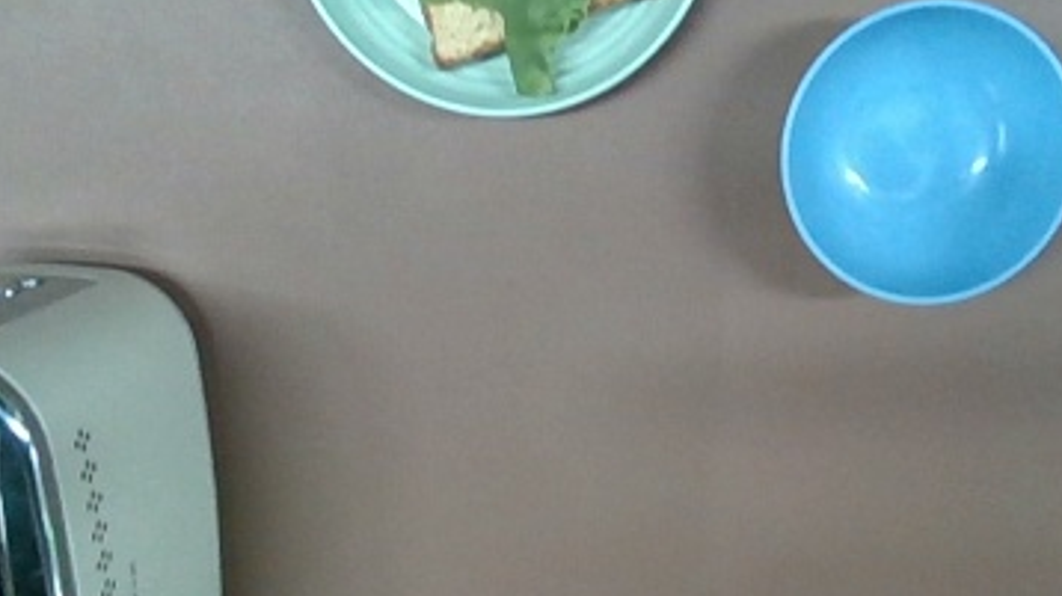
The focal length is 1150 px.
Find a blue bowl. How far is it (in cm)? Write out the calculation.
Pixel: (929, 134)
Edges: (931, 1), (931, 303)
Size in the image = 303 - 1 = 302 px
True size ≈ 13.4 cm
Depth = focal length × true size / size in the image = 1150 × 13.4 / 302 = 51.0 cm
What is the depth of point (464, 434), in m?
0.61
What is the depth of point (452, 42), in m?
0.53
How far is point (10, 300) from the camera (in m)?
0.49
